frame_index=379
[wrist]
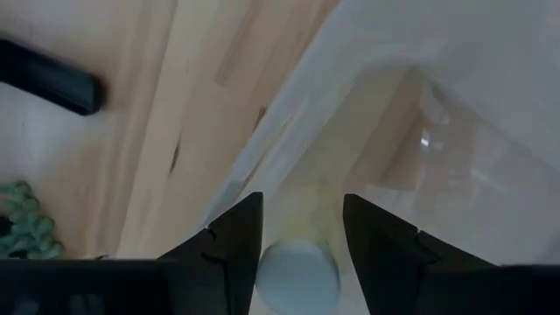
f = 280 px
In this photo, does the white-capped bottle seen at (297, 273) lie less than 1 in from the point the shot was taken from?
No
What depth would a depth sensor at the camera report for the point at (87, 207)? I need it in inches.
7.4 in
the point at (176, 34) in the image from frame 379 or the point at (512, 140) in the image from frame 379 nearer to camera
The point at (512, 140) in the image from frame 379
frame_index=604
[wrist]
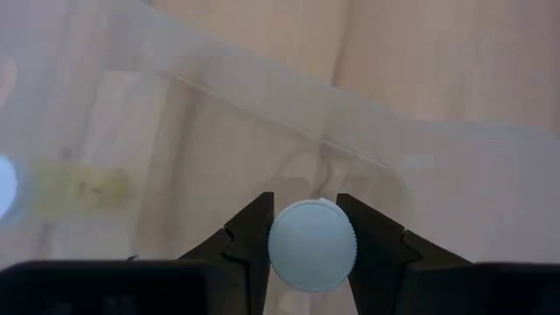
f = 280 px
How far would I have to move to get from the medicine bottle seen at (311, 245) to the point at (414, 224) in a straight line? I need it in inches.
3.9 in
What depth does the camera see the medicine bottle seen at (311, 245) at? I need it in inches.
3.2 in
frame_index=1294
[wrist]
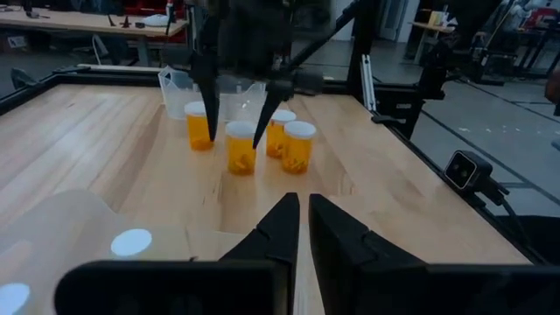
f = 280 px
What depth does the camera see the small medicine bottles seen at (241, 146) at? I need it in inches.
15.0 in
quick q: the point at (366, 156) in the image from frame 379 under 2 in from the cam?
No
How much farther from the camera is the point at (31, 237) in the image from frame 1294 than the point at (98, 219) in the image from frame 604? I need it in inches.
4.8 in
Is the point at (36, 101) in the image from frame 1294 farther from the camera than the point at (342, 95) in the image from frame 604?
Yes
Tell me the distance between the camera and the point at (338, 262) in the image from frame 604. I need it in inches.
3.2 in
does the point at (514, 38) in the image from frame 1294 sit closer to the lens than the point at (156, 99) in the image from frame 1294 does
No
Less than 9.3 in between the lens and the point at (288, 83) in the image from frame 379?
Yes
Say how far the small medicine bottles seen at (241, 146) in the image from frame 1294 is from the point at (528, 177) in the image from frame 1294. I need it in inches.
89.5 in
